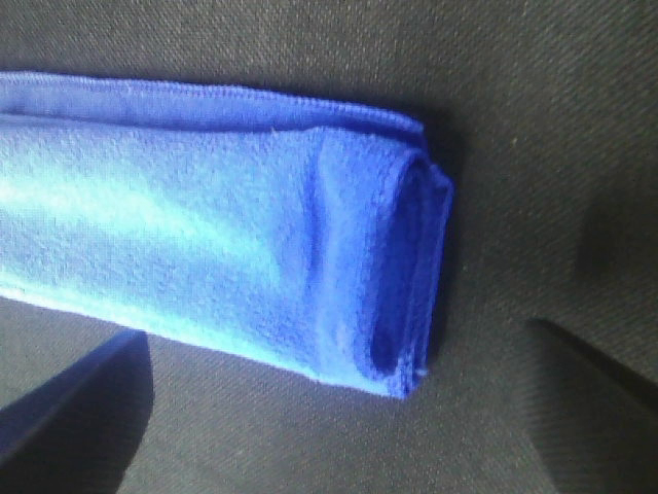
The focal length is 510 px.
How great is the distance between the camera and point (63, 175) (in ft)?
0.574

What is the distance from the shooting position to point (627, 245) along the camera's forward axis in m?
0.141

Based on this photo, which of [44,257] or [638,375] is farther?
[44,257]

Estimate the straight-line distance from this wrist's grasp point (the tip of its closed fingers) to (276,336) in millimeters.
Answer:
34

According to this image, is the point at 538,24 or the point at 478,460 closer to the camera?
the point at 538,24

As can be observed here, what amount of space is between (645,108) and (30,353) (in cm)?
26.4

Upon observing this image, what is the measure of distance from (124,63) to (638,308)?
0.185 meters

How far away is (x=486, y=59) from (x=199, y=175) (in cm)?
8.9

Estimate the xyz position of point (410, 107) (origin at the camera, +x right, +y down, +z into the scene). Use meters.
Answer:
(0.024, -0.037, 0.155)

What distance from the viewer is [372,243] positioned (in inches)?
5.36

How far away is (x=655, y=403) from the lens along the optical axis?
3.20 inches

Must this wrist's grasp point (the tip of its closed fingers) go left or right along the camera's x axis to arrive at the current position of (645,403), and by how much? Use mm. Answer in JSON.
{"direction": "right", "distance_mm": 49}

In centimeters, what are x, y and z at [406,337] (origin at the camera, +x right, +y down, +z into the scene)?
(2.3, 3.2, 15.2)

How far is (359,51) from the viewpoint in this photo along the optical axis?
0.514ft

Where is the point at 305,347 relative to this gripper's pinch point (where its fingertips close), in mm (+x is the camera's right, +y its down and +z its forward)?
(-7, 2, 27)

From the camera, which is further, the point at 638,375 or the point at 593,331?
the point at 593,331

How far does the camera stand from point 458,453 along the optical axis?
6.82 inches

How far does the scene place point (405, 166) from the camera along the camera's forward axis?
134 mm

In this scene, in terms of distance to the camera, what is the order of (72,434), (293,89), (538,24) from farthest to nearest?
(293,89) → (538,24) → (72,434)

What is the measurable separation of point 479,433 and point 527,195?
0.261 feet

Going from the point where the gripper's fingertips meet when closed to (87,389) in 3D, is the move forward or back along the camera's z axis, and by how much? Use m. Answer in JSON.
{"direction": "back", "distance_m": 0.029}

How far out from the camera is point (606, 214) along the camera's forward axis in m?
0.141

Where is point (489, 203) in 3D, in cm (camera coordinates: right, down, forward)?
(4.7, -0.8, 15.2)

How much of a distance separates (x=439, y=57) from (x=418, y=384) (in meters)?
0.097

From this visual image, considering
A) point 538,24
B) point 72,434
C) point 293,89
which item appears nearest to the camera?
point 72,434

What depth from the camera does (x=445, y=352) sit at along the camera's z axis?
0.167 meters

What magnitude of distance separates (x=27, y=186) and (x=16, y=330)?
98mm
